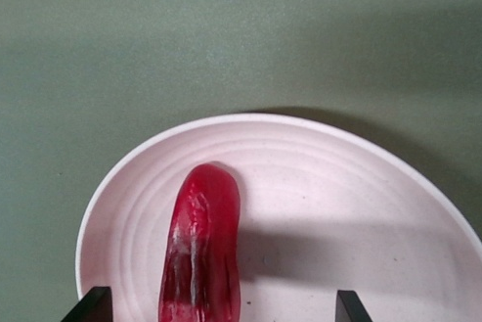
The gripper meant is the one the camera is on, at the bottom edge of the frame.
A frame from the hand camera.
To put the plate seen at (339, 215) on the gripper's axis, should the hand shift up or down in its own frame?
up
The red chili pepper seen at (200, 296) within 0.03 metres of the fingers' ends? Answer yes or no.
yes
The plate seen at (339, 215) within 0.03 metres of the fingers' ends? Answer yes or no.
no
